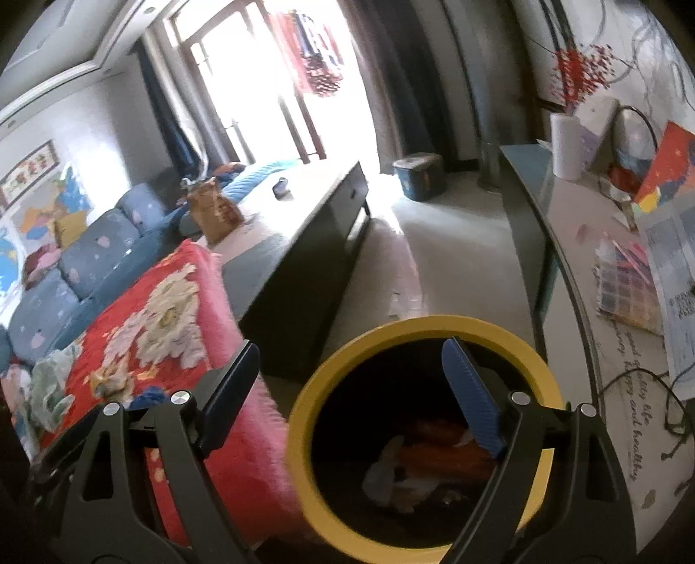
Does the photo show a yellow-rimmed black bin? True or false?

True.

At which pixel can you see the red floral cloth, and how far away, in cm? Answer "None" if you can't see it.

(183,278), 45 cm

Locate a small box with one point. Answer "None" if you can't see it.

(417,174)

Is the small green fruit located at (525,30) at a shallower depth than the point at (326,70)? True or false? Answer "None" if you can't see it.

None

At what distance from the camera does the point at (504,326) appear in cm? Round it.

76 cm.

